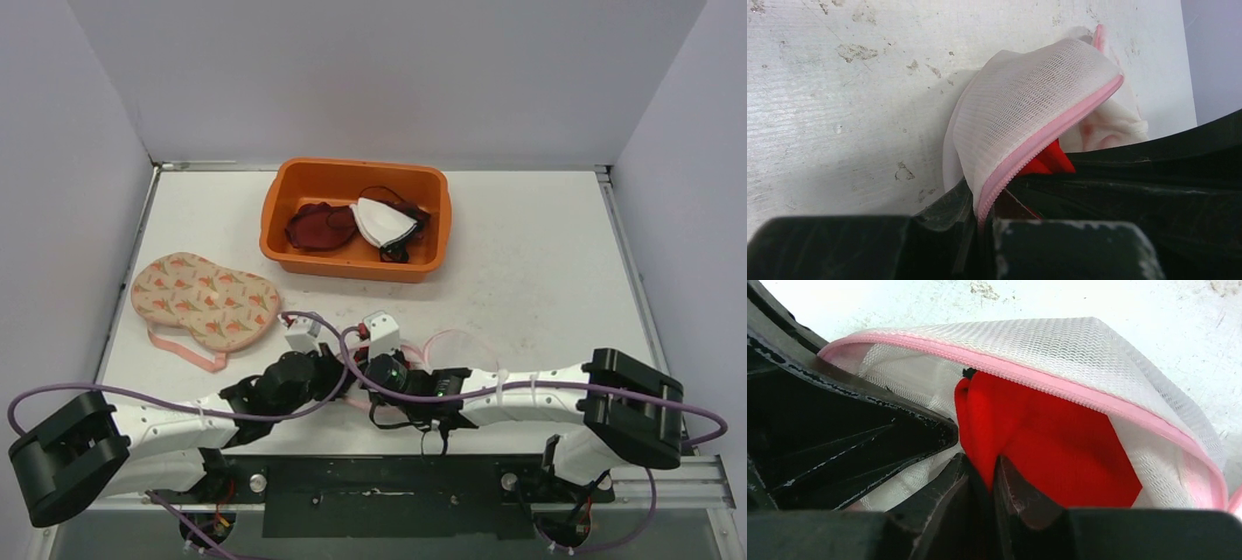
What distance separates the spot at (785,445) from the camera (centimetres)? The scene depth at the spot at (785,445) is 9.8cm.
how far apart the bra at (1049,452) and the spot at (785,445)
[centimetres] The distance separating the bra at (1049,452) and the spot at (785,445) is roughly 11.2cm.
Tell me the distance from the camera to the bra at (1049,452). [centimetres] From the viewpoint of this photo, the bra at (1049,452) is 15.4cm away.
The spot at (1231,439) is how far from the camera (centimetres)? The spot at (1231,439) has a depth from the camera of 18.7cm.
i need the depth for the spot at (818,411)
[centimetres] The camera is separated from the spot at (818,411) by 9.7cm.
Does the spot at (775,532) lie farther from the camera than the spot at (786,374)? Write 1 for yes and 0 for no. 0
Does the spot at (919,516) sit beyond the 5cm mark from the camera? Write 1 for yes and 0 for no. 1
